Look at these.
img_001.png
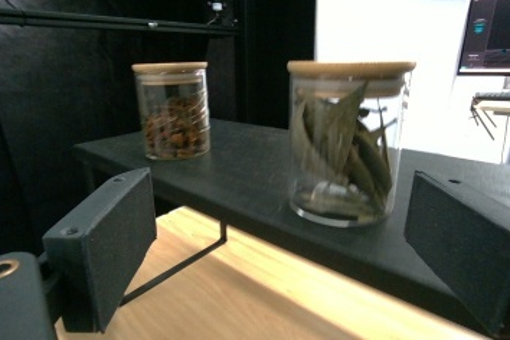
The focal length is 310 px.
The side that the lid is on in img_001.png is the left.
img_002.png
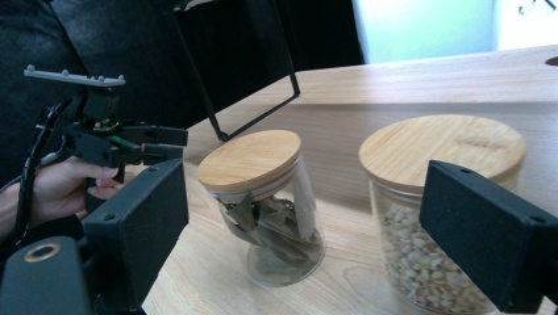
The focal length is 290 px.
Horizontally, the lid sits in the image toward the right.
